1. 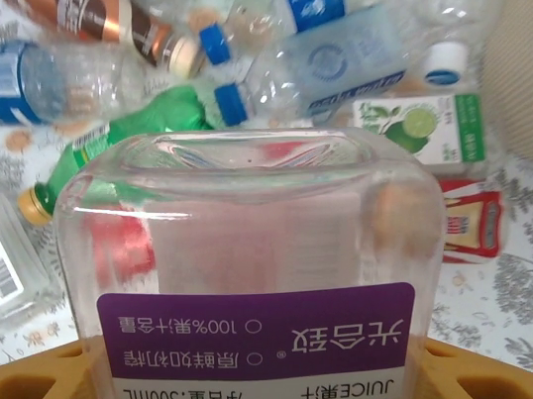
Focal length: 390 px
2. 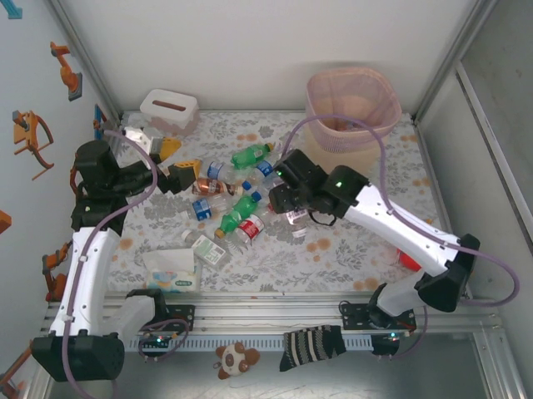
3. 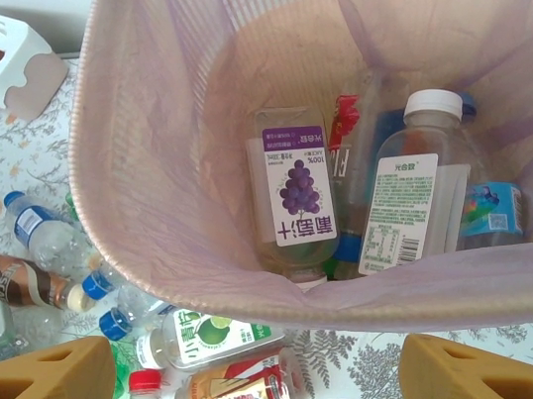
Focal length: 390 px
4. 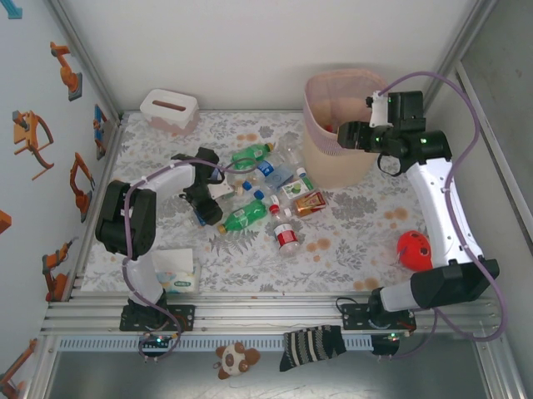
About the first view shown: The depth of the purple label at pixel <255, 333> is 6.3 cm.
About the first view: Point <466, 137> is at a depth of 28.9 cm.
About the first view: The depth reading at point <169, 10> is 33.6 cm.
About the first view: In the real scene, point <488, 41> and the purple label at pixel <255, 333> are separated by 33.0 cm, point to point.
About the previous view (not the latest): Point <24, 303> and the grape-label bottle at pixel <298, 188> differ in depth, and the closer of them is the grape-label bottle at pixel <298, 188>.
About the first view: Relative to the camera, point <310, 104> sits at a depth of 29.5 cm.
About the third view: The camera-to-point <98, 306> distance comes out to 46.1 cm.
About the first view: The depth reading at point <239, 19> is 31.5 cm.
